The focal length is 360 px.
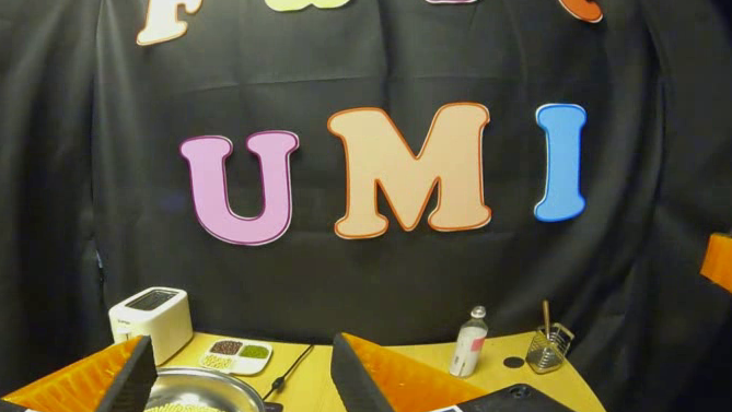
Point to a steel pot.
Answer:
[207,398]

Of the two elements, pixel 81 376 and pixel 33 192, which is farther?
pixel 33 192

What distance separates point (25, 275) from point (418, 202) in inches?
37.24

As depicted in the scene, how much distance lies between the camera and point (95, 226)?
76.6 centimetres

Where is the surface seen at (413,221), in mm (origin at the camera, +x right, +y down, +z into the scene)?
(100, 36, 732)

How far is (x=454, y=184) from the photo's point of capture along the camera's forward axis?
0.719 m

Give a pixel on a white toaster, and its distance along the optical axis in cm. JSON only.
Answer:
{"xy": [150, 318], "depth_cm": 57.7}

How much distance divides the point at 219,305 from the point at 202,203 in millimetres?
297

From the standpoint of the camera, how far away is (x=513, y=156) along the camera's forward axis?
715 mm

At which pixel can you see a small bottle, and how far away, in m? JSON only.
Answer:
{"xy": [469, 341], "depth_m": 0.613}

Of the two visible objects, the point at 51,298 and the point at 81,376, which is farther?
the point at 51,298

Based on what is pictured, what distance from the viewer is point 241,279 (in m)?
0.771

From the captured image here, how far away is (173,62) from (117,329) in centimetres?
74.0

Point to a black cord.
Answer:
(278, 384)

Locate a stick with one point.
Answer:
[546,318]

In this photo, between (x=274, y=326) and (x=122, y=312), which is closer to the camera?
(x=122, y=312)

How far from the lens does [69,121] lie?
66.3 cm

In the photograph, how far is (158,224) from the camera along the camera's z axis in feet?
2.505

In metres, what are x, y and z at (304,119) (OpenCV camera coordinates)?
(-0.124, -0.208, 0.716)

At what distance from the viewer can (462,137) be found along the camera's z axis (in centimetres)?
70.4

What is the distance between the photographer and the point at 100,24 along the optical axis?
0.702 metres

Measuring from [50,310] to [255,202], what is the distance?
2.156ft
